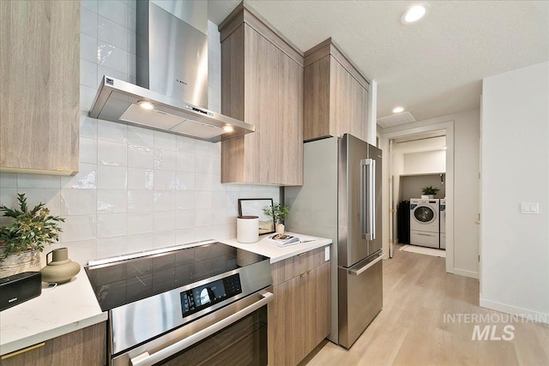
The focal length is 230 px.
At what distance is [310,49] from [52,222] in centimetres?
228

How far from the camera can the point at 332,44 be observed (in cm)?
200

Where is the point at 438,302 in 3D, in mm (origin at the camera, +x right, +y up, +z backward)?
(1955, -1419, -2686)

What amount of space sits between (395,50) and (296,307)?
237 cm

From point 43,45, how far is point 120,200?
80cm

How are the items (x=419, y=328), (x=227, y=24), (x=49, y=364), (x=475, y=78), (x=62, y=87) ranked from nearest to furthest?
1. (x=49, y=364)
2. (x=62, y=87)
3. (x=227, y=24)
4. (x=419, y=328)
5. (x=475, y=78)

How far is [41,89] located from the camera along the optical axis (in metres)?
0.89

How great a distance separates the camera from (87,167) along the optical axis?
126 centimetres

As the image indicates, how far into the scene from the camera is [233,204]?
77.1 inches

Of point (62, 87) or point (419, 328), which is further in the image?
point (419, 328)

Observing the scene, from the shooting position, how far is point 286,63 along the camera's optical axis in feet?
6.62

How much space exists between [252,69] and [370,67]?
1404 mm

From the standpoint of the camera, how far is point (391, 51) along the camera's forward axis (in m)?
2.10

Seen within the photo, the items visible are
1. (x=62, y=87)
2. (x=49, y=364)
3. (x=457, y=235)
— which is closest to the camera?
(x=49, y=364)

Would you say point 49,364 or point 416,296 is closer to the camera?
point 49,364

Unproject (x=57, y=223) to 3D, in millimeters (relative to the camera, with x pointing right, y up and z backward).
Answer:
(-1130, -210, -1177)

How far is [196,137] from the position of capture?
170cm

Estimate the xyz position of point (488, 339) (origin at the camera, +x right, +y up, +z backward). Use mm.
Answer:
(1921, -1401, -2025)

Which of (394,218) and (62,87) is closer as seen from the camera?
(62,87)

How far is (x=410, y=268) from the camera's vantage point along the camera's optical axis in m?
3.86

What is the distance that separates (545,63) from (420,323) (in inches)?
114

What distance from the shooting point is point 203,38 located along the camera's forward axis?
1.54m

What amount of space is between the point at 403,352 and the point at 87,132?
2740 mm
